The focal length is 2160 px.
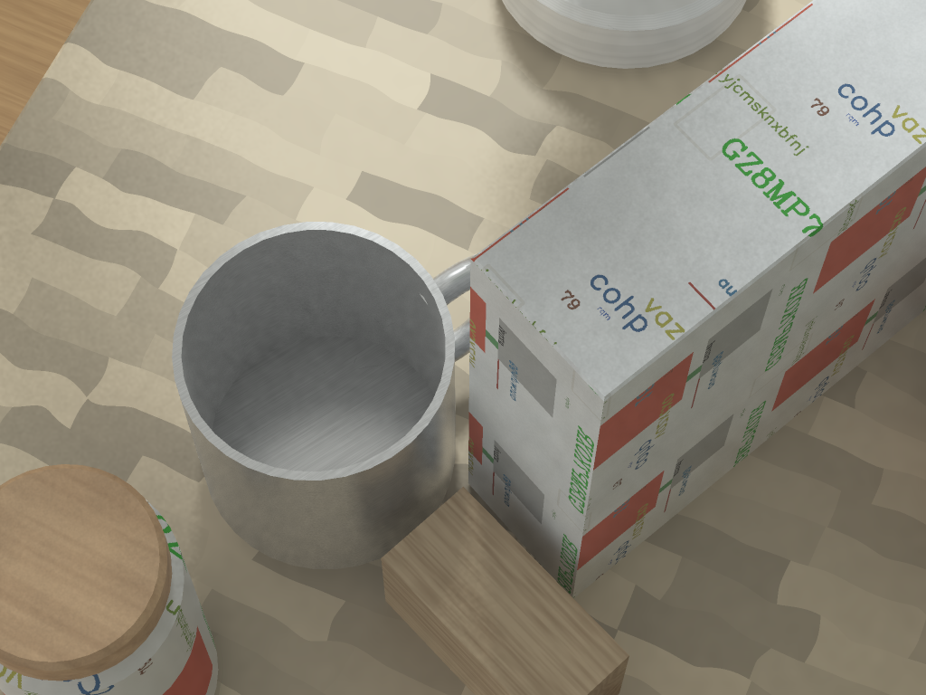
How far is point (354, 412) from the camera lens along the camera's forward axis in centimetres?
77.4

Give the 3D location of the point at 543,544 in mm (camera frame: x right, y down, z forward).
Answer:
(27, 67, 734)

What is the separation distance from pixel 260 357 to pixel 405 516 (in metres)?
0.090

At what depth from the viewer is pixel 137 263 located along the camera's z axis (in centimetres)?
80.2

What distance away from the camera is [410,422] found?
0.772 metres

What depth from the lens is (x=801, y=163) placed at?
2.009 ft

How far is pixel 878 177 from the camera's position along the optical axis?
24.04 inches

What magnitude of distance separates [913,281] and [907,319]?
4.4cm

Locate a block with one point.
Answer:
(496, 609)

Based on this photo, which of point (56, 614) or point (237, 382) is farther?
point (237, 382)

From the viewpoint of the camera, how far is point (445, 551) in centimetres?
70.7

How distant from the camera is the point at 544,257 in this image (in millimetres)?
600

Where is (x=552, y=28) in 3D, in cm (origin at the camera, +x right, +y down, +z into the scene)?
(3.4, -12.1, 82.2)

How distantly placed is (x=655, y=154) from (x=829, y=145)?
0.164 feet

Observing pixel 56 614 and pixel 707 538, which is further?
pixel 707 538

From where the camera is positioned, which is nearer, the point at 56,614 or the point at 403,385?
the point at 56,614

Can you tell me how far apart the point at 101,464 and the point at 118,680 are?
153mm

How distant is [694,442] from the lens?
0.696 m
